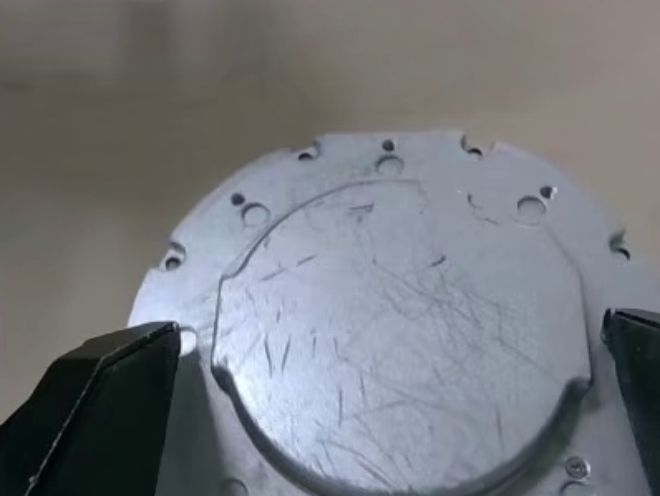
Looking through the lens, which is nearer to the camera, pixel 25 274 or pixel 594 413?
pixel 594 413

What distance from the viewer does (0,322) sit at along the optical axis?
0.148 metres

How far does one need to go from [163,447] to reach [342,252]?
0.132 feet

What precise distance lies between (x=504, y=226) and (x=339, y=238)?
2.7 cm

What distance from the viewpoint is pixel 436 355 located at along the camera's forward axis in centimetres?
9.6

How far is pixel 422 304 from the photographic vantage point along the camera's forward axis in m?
0.100

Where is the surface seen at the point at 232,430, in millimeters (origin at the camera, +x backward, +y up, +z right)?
(-94, -26, -14)

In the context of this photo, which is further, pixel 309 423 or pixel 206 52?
pixel 206 52

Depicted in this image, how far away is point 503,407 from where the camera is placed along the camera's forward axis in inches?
3.59

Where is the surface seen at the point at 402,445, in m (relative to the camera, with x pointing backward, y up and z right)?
(-0.089, -0.027, 0.010)

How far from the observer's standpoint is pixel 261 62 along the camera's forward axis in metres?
0.185

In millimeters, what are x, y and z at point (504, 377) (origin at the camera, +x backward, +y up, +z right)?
(-94, -19, 25)

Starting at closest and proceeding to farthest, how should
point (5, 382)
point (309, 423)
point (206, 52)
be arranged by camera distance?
point (309, 423) < point (5, 382) < point (206, 52)

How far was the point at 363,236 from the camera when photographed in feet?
0.352

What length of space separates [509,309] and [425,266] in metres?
0.014

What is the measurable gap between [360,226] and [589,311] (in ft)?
0.125

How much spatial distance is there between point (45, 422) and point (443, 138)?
8.2 cm

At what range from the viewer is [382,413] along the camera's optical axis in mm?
92

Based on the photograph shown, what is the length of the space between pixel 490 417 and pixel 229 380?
38 mm

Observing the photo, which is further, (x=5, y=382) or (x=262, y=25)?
(x=262, y=25)

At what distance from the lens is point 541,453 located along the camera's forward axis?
9.0 centimetres

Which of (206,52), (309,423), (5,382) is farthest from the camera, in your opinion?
(206,52)

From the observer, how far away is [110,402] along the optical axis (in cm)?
7.3
